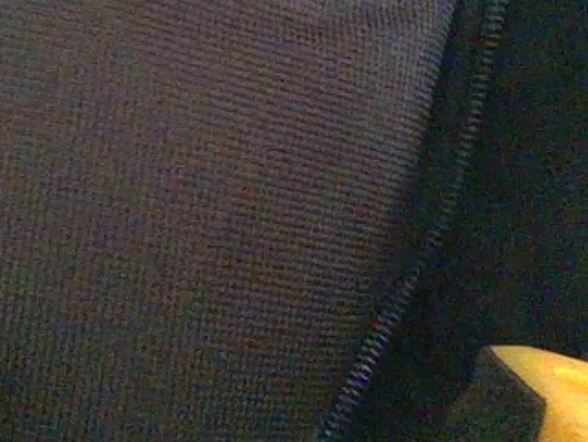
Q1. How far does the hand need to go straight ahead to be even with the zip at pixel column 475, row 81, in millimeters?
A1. 36 mm

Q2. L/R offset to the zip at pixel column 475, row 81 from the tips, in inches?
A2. 1.6 in right

